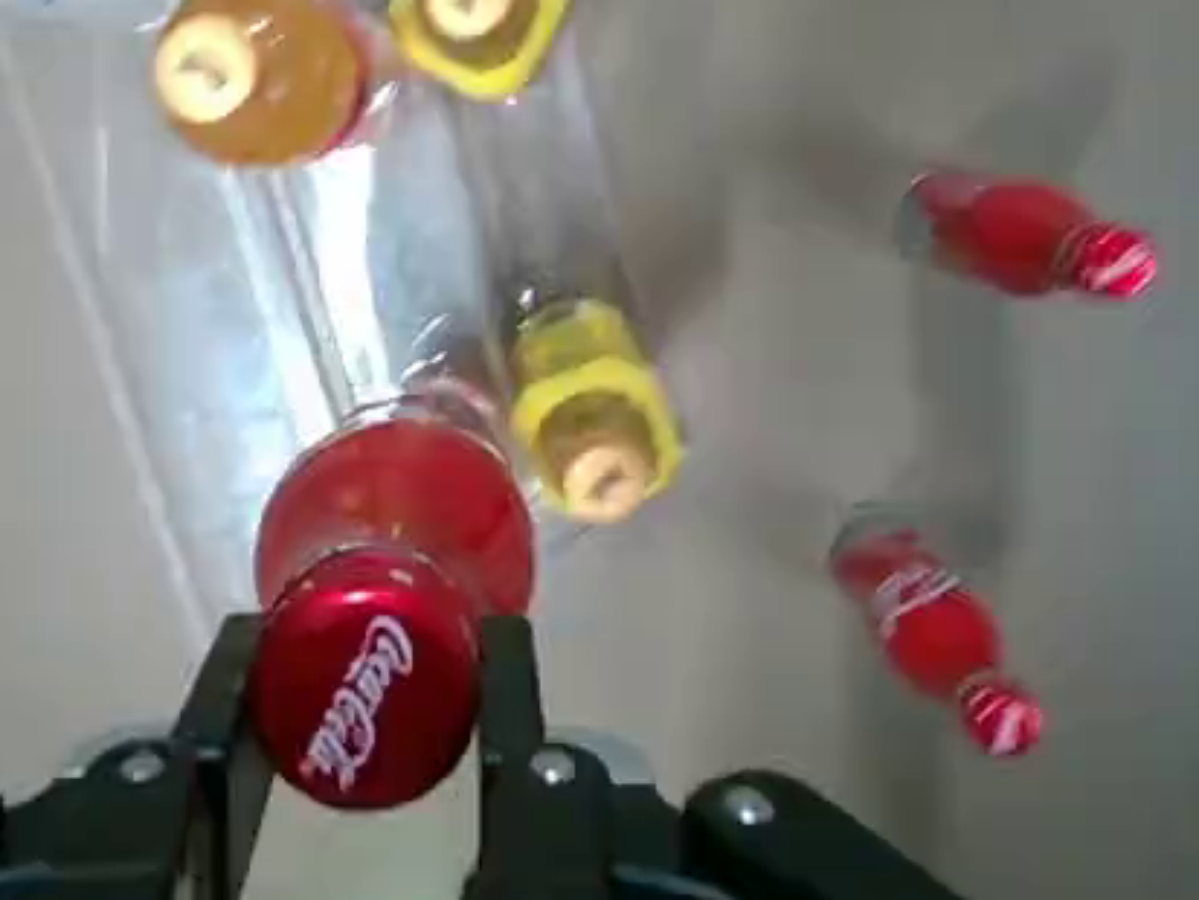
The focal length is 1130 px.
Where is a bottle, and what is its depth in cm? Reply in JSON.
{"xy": [936, 631], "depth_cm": 50.7}
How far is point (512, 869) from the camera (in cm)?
9.0
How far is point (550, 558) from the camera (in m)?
0.65
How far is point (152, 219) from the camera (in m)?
0.64
